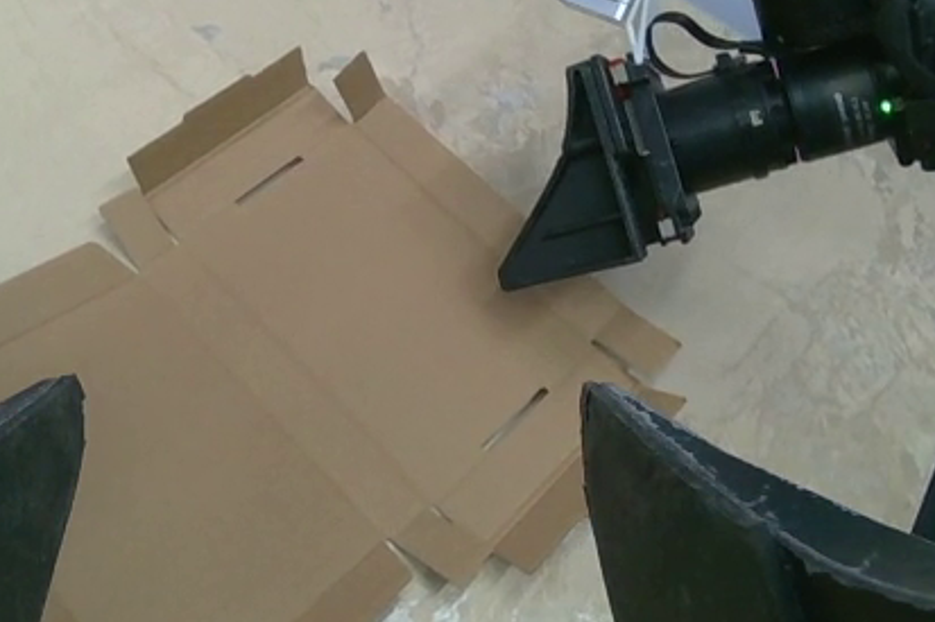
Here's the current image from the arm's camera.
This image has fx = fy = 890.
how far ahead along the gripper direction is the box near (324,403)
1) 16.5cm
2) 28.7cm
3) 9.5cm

1

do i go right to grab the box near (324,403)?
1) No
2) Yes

1

